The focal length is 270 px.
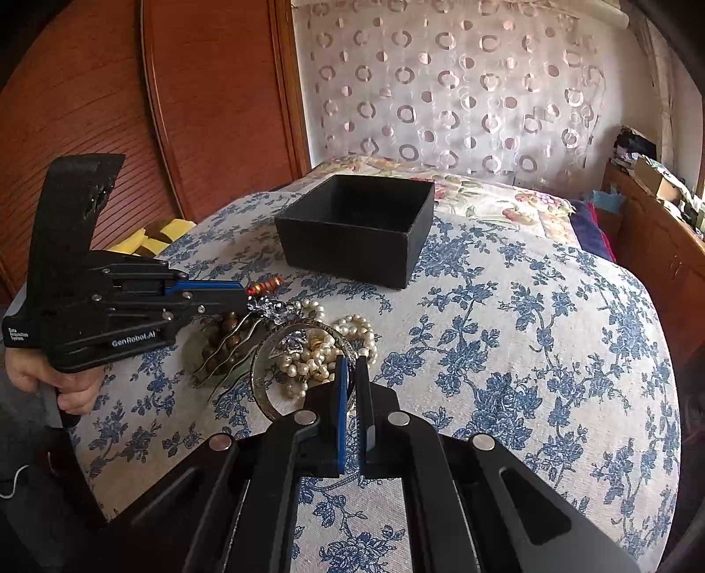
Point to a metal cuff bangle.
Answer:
[264, 375]

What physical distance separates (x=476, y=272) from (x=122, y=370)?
1.190ft

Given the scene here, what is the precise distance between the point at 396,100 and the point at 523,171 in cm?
108.0

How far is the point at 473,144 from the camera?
1.619 meters

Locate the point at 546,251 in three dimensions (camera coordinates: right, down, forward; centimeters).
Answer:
(23.2, -5.4, 25.8)

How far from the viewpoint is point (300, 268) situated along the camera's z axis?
27.2 cm

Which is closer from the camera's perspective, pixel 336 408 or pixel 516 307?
pixel 336 408

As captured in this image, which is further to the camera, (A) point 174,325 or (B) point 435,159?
(B) point 435,159

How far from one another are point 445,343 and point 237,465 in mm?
164

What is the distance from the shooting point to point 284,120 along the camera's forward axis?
114.4cm

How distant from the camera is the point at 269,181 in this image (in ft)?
3.943

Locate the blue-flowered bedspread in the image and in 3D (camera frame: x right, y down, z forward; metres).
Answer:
[528,352], at (0.135, 0.042, 0.171)

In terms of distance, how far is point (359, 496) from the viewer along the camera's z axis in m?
0.119

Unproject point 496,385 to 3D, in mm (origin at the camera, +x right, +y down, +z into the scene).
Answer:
(98, 59, 158)

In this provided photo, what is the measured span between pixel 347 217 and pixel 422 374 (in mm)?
225

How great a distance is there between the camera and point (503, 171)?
5.360 ft

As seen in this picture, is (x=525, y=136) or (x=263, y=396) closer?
(x=263, y=396)

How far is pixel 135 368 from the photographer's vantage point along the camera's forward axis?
0.191 m

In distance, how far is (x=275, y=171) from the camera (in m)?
1.224
